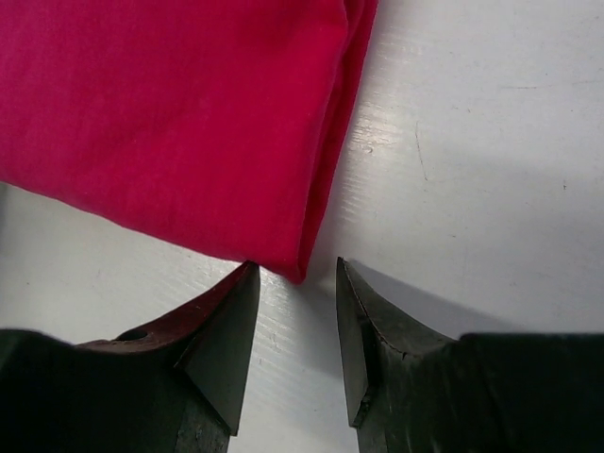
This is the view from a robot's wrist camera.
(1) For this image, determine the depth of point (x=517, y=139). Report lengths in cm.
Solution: 12.8 centimeters, roughly.
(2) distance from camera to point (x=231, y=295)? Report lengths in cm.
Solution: I'd estimate 10.7 centimeters.
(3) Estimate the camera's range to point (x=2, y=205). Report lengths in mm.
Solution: Its depth is about 220 millimeters.
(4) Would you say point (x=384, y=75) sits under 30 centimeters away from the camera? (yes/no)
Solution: yes
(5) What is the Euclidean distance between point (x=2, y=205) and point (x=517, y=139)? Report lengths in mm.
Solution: I'd say 273 millimeters.
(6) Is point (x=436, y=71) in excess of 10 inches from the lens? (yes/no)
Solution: no
